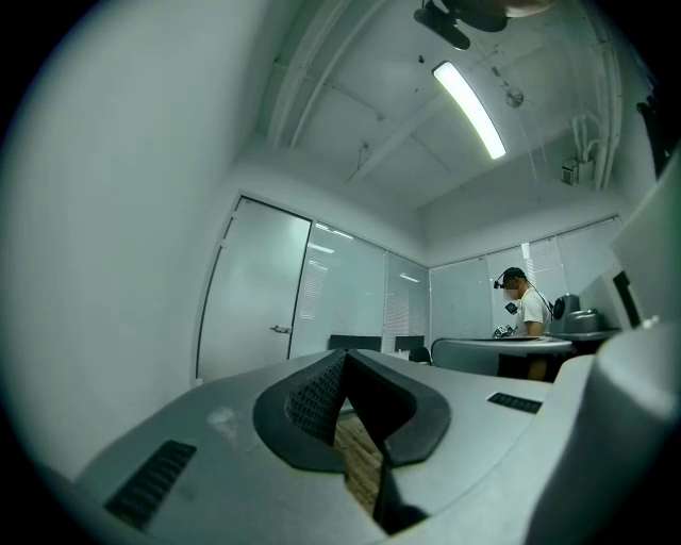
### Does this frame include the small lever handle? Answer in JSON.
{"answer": true}

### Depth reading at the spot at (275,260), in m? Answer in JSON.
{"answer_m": 1.65}

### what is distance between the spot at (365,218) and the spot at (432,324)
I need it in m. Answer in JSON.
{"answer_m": 2.30}

